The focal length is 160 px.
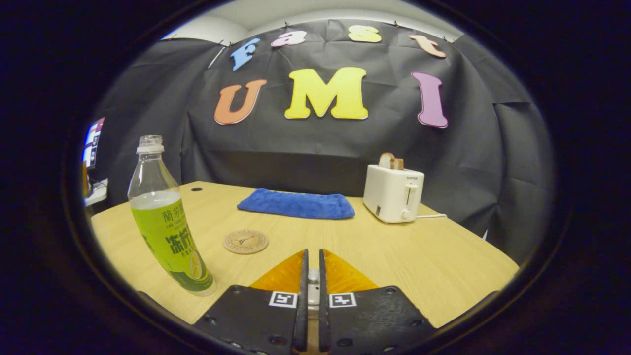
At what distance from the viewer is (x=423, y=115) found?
18.68 inches

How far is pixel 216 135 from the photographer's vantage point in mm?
692

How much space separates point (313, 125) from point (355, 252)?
0.546m

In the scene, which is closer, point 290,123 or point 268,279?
point 268,279

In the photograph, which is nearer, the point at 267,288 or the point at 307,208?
the point at 267,288

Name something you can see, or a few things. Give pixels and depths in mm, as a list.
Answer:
- teapot lid knob (313, 276): 95 mm

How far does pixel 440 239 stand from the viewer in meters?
0.265

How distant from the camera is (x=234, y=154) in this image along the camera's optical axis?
2.239ft

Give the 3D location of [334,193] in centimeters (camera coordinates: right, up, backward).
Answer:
(7.0, -5.4, -63.7)

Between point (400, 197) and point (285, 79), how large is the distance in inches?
30.16

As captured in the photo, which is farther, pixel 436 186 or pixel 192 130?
pixel 192 130

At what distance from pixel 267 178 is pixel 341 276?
63.4 cm

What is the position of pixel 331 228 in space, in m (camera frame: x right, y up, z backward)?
(0.032, -0.126, -0.358)

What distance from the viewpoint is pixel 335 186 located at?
629mm

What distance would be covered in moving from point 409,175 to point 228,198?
583mm

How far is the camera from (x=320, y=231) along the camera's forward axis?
34.1 cm

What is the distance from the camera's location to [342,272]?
3.84 inches

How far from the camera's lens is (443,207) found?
1.746ft
